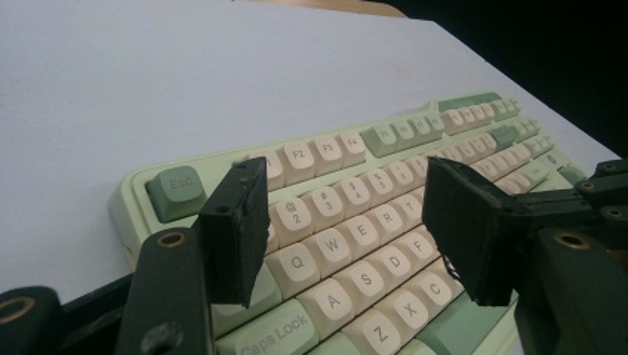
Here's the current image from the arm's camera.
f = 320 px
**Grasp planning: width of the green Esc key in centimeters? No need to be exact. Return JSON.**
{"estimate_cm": 2}

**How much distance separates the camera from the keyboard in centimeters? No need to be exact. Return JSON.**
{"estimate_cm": 13}

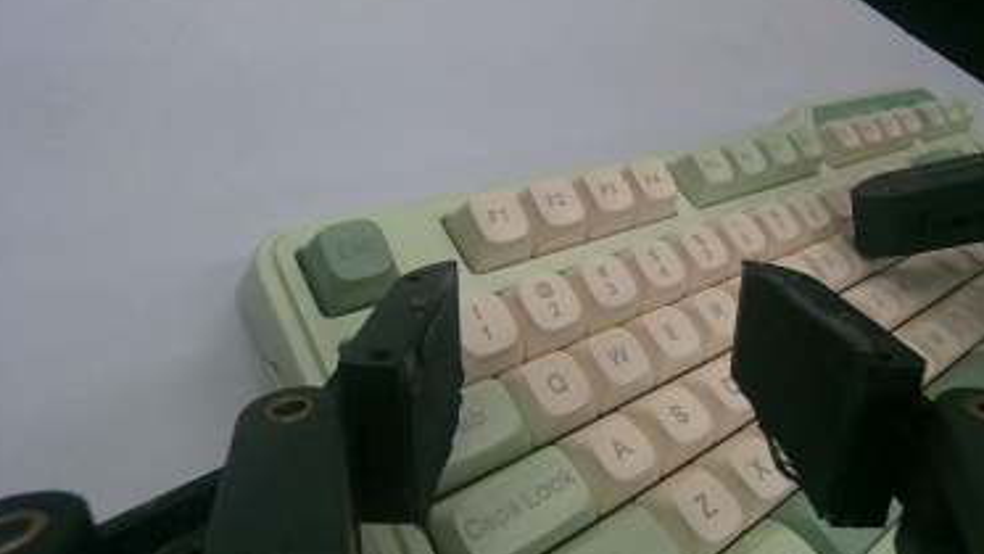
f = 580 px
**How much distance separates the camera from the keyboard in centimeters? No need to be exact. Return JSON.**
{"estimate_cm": 12}

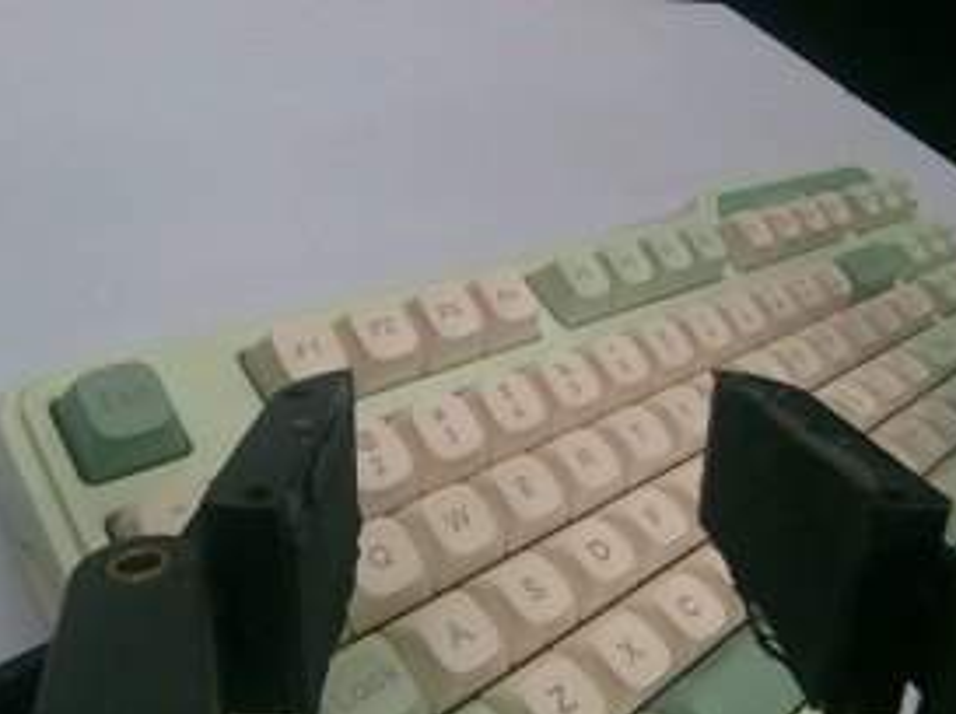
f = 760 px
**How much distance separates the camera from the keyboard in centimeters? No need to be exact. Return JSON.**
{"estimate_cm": 13}

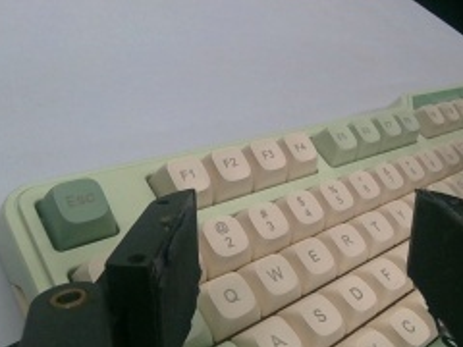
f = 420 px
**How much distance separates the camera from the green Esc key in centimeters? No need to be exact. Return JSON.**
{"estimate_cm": 12}

